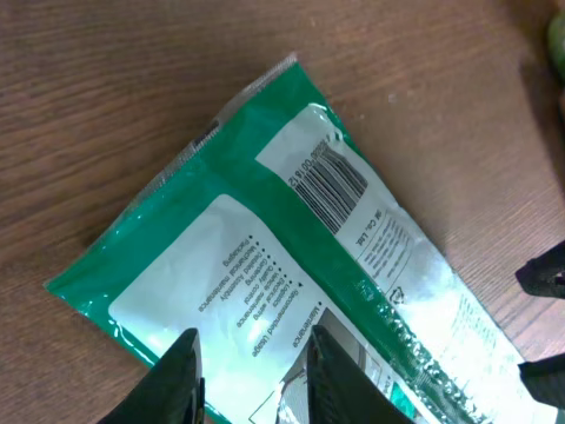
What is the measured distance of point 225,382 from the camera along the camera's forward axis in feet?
0.415

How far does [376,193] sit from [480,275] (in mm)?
99

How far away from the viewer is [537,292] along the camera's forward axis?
202mm

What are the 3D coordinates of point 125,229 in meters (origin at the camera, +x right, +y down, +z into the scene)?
(-0.053, 0.006, 0.124)

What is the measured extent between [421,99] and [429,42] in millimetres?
41

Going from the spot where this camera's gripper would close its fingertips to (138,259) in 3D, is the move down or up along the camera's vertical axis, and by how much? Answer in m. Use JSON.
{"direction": "up", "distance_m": 0.018}

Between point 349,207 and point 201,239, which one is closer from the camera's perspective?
point 201,239

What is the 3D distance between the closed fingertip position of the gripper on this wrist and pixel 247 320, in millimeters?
39

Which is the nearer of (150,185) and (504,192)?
(150,185)

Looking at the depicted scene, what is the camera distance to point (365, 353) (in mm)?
158

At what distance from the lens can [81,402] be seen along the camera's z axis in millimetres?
127

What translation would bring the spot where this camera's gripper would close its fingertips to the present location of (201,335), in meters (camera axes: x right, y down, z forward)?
(-0.019, 0.007, 0.030)

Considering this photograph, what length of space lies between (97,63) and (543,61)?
0.320 meters

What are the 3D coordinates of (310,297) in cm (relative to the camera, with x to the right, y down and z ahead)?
(1.0, 3.3, 14.9)

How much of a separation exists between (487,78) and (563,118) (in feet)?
0.277

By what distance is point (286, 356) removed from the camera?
13.7 cm

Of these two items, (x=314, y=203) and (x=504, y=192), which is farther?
(x=504, y=192)

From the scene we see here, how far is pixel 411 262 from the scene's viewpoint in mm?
186

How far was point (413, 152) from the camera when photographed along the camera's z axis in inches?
8.76

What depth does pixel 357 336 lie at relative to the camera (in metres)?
0.158

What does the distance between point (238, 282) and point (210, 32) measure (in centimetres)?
11.5

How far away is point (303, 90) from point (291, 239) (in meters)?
0.070

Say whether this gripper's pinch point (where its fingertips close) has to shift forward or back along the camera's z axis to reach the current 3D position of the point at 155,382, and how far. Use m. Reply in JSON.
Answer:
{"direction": "back", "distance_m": 0.029}

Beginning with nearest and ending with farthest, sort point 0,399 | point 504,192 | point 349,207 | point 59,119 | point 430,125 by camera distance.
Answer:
1. point 0,399
2. point 59,119
3. point 349,207
4. point 430,125
5. point 504,192

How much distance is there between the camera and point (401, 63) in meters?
0.229

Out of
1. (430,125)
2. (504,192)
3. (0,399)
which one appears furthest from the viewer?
(504,192)

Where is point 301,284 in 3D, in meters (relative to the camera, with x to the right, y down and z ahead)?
(0.007, 0.028, 0.149)
